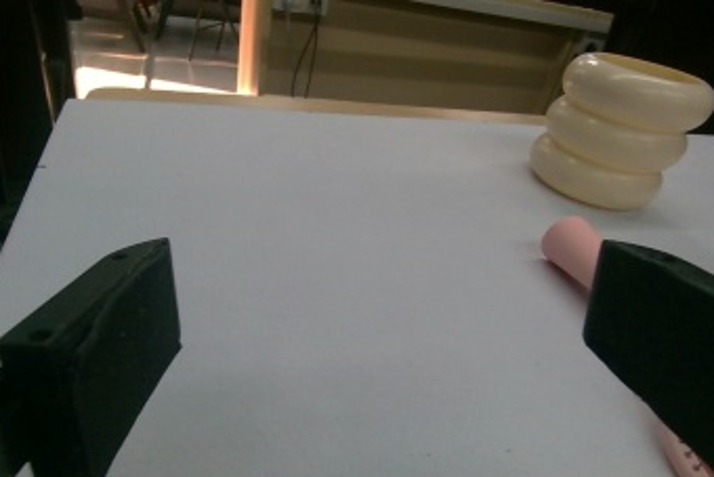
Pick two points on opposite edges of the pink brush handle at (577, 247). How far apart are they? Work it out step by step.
Physical span ≈ 2.9 cm
Endpoints: (562, 267), (593, 227)
Span in the image = √((593 − 562)² + (267 − 227)²) = 51 px
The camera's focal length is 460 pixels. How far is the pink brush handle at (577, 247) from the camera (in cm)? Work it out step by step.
Depth = focal length × physical span / span in the image = 460 × 2.9 / 51 = 26.2 cm
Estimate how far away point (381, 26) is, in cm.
152.6
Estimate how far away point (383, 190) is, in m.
0.328
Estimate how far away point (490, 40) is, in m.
1.655
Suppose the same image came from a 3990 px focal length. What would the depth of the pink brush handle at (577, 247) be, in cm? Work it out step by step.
Depth = focal length × physical span / span in the image = 3990 × 2.9 / 51 = 226.9 cm
